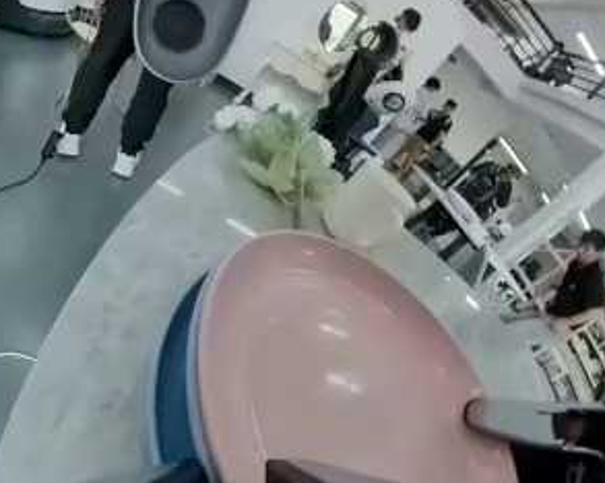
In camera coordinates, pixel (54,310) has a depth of 74 centimeters.
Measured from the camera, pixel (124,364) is 14 centimeters away.
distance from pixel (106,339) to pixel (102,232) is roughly 114 centimeters
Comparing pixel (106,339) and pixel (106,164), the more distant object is pixel (106,164).
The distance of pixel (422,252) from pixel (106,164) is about 145 centimeters.
